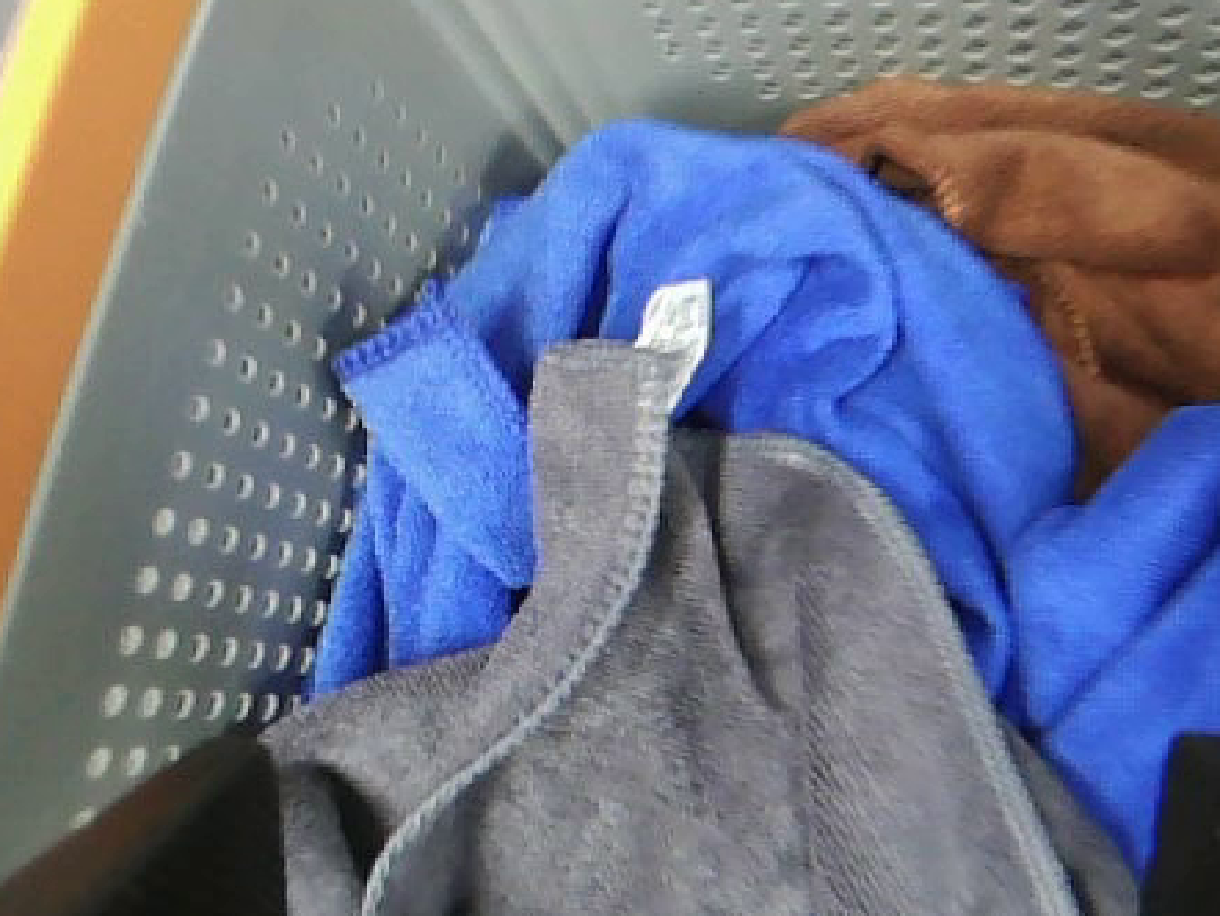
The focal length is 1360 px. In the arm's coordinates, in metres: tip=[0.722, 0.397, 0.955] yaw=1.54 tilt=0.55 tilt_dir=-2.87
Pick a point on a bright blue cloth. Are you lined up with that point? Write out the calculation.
Bright blue cloth: at (804, 346)
Where the gripper would land: (822, 771)
Offset right in the picture: about -0.007 m
Offset up in the picture: about 0.087 m
Picture right, in the arm's axes = (cos(yaw), sin(yaw)) = (cos(1.54), sin(1.54)) = (0.031, 1.000)
Picture up, in the arm's axes = (-sin(yaw), cos(yaw)) = (-1.000, 0.031)
Move = offset right * picture right + offset up * picture up = -0.007 * (0.031, 1.000) + 0.087 * (-1.000, 0.031) = (-0.087, -0.004) m
Target = tip + move = (0.722, 0.397) + (-0.087, -0.004) = (0.635, 0.393) m
Length of the move = sqrt((-0.087)^2 + (-0.004)^2) = 0.087 m
Lined up (within 0.02 m)? 0.087 >= 0.02, so no
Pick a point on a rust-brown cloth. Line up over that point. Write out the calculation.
Rust-brown cloth: at (1163, 208)
Where the gripper would land: (822, 771)
Offset right in the picture: about 0.072 m
Offset up in the picture: about 0.125 m
Picture right, in the arm's axes = (cos(yaw), sin(yaw)) = (cos(1.54), sin(1.54)) = (0.031, 1.000)
Picture up, in the arm's axes = (-sin(yaw), cos(yaw)) = (-1.000, 0.031)
Move = offset right * picture right + offset up * picture up = 0.072 * (0.031, 1.000) + 0.125 * (-1.000, 0.031) = (-0.123, 0.076) m
Target = tip + move = (0.722, 0.397) + (-0.123, 0.076) = (0.599, 0.473) m
Length of the move = sqrt((-0.123)^2 + 0.076^2) = 0.145 m
Already lined up (within 0.02 m)? 0.145 >= 0.02, so no
